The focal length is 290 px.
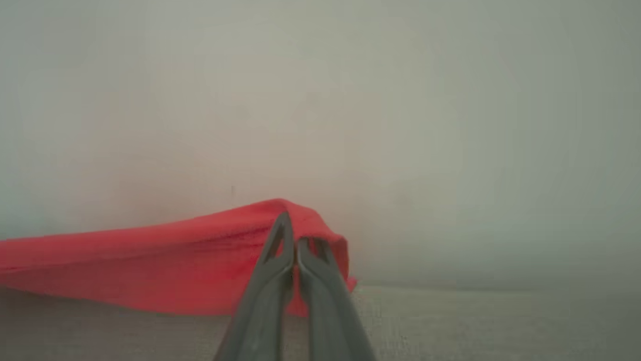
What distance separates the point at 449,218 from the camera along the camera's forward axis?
30.4cm

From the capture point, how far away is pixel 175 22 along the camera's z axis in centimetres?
23.4

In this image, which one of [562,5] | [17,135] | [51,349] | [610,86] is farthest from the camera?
[17,135]

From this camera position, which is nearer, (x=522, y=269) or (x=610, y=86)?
(x=610, y=86)

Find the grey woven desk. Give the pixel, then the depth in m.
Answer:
[517,343], 0.160 m

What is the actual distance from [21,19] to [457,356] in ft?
1.412

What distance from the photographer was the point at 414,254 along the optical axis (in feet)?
1.090

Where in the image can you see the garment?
[136,261]

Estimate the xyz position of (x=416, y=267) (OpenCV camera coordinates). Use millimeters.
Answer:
(117, 106, 342)

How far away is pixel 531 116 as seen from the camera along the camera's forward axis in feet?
0.805

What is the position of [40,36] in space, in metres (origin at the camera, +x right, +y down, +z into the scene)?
(-0.252, -0.132, 0.247)

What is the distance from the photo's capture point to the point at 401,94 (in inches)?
9.72

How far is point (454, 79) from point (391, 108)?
0.052 metres

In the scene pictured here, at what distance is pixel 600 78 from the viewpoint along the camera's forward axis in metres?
0.225

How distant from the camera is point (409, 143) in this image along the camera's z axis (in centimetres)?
26.7

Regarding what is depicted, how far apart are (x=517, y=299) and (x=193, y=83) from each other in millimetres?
307

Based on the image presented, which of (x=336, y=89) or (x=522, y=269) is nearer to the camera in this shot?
(x=336, y=89)

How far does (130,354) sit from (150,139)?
211 millimetres

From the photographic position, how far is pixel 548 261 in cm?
31.9
